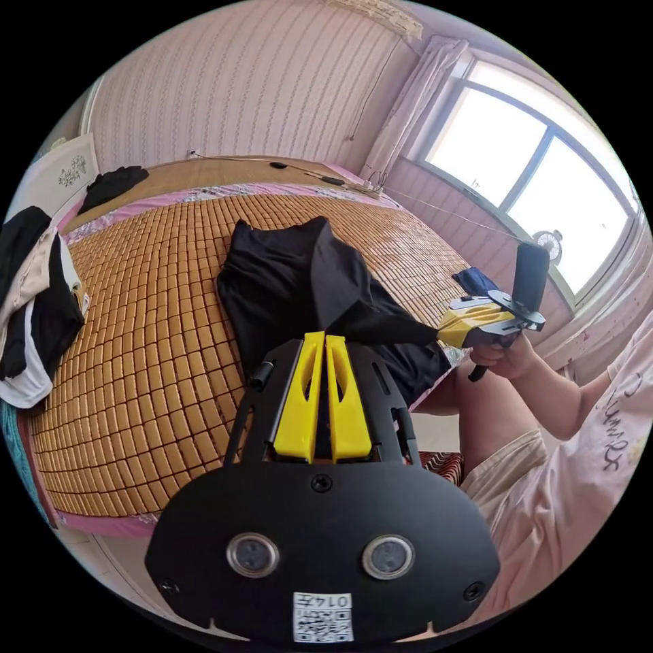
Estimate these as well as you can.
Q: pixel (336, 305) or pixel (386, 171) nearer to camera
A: pixel (336, 305)
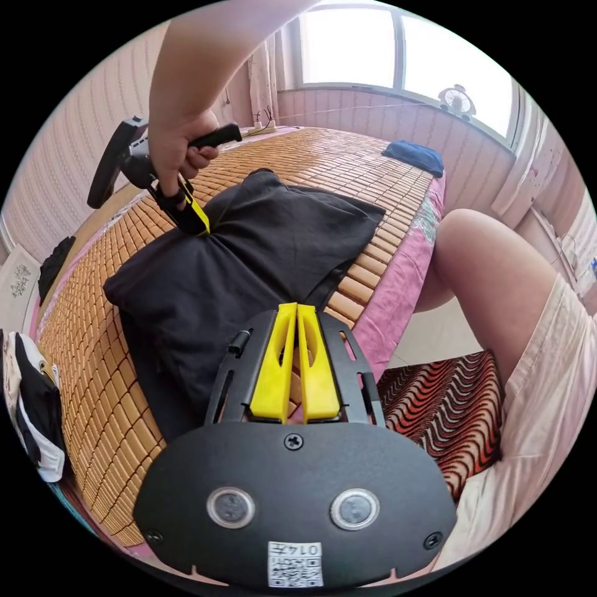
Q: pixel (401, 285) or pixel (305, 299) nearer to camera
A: pixel (305, 299)
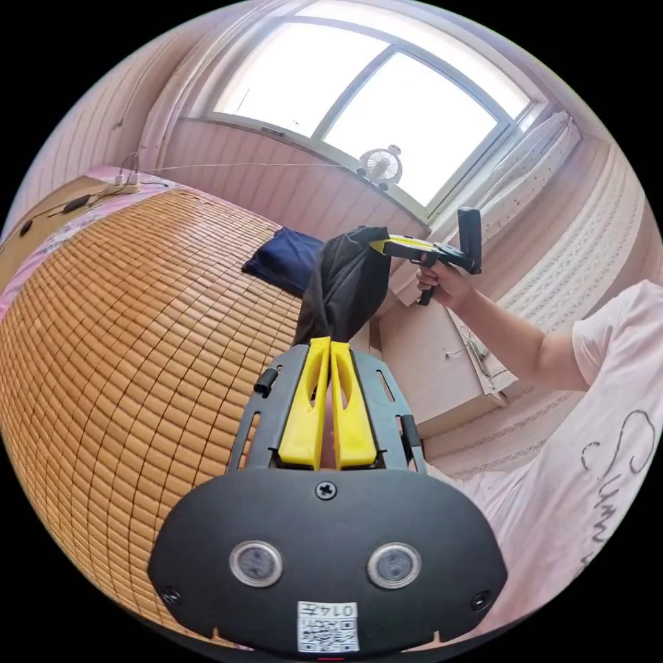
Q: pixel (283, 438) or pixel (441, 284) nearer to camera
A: pixel (283, 438)
